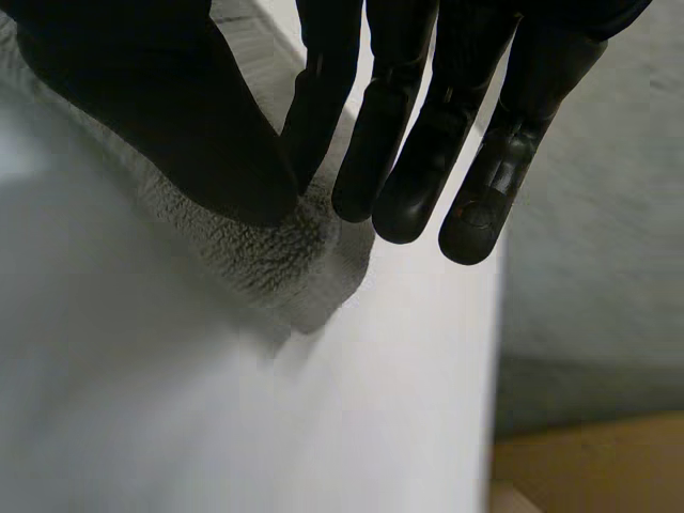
measured depth of the point at [663, 397] (centimeters) = 78
the point at [539, 270] distance to camera (centimeters) = 74
the point at [550, 369] z distance from camera (centimeters) = 85
lens-to-point at [616, 120] distance (centimeters) = 57
